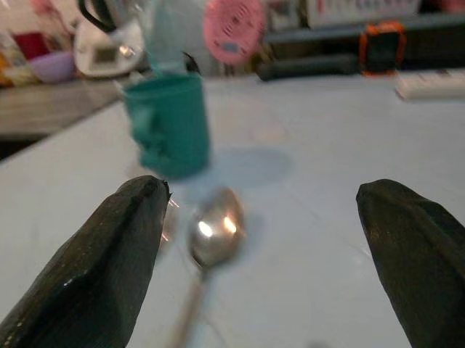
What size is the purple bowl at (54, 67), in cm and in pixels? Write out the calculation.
Actual size ≈ 12.4 cm
Edge pixels: (34, 73), (74, 63)
Apparent size = √((74 - 34)² + (73 - 63)²) = 41 px
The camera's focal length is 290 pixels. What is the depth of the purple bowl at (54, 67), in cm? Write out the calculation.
Depth = focal length × actual size / apparent size = 290 × 12.4 / 41 = 87.7 cm
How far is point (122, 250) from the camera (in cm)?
6.5
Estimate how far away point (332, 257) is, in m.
0.19
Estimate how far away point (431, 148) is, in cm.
29.4
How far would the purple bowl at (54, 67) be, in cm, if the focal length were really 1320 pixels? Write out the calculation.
Depth = focal length × actual size / apparent size = 1320 × 12.4 / 41 = 399.2 cm
